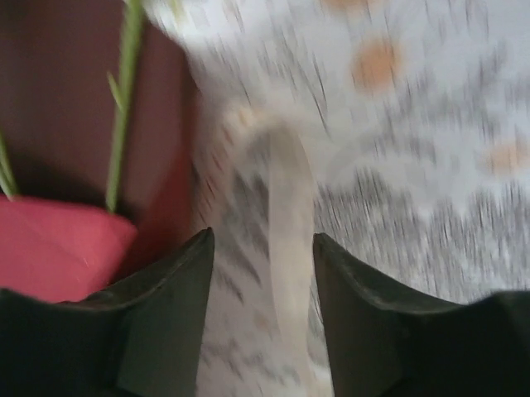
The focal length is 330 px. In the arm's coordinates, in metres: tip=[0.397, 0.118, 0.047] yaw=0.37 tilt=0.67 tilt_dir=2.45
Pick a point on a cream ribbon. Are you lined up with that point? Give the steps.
Cream ribbon: pixel (291, 185)
Going straight down, the gripper lands at: (286, 215)
Gap right in the picture ~ 0.003 m
Gap up in the picture ~ 0.017 m
Picture right, in the arm's axes = (cos(yaw), sin(yaw)) = (cos(0.37), sin(0.37)) = (0.932, 0.362)
Picture up, in the arm's axes = (-sin(yaw), cos(yaw)) = (-0.362, 0.932)
Move = gap right * picture right + gap up * picture up = 0.003 * (0.932, 0.362) + 0.017 * (-0.362, 0.932) = (-0.003, 0.017) m
Goal = tip + move = (0.397, 0.118) + (-0.003, 0.017) = (0.394, 0.135) m
Distance to move = sqrt((-0.003)**2 + 0.017**2) = 0.017 m
Lined up (within 0.02 m)? 0.017 < 0.02, so yes
